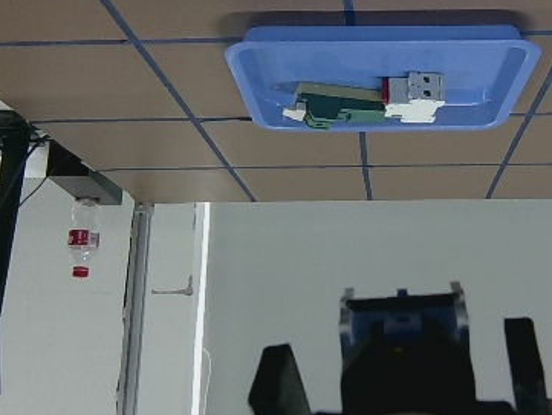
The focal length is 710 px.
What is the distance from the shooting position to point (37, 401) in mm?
2626

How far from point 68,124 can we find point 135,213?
46.0 cm

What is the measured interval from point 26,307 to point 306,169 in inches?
70.45

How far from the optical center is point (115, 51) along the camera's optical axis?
82.4 centimetres

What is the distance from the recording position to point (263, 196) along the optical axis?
143.1 centimetres

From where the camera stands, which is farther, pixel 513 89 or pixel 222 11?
pixel 513 89

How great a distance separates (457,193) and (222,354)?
56.96 inches

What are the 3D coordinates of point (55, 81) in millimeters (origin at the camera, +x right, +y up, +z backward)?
(-272, 157, -915)

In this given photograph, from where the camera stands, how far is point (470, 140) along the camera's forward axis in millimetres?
1066

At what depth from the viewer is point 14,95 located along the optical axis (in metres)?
0.966

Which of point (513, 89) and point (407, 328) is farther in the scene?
point (513, 89)

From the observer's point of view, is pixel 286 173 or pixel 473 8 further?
pixel 286 173

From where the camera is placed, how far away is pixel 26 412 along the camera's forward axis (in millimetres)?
2626

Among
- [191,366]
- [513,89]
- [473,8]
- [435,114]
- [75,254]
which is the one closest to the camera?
[473,8]

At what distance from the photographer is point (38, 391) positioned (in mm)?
2632

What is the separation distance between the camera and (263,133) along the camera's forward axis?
107.6 cm

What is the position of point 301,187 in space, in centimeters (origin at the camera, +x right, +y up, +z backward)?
(5.0, 3.8, -135.9)

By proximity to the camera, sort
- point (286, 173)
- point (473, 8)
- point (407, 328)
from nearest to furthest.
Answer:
1. point (407, 328)
2. point (473, 8)
3. point (286, 173)

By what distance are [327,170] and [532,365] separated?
3.405 ft

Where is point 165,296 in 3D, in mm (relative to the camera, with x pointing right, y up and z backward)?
(-397, -323, -2666)

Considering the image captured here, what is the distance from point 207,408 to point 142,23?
2022 mm

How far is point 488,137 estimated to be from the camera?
1.048 meters

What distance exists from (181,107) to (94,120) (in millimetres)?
142
